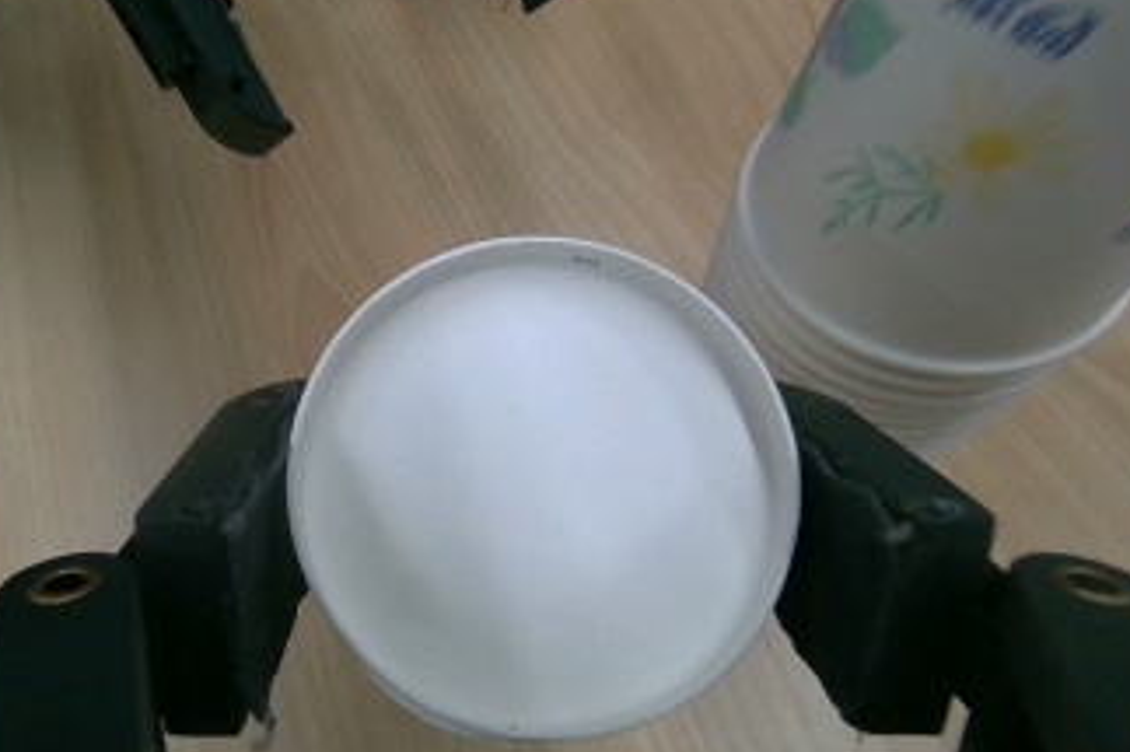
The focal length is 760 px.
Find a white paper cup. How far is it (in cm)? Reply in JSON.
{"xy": [544, 473], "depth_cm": 8.1}
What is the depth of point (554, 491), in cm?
8.1
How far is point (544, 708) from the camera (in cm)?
7.6
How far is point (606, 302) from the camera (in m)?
0.086
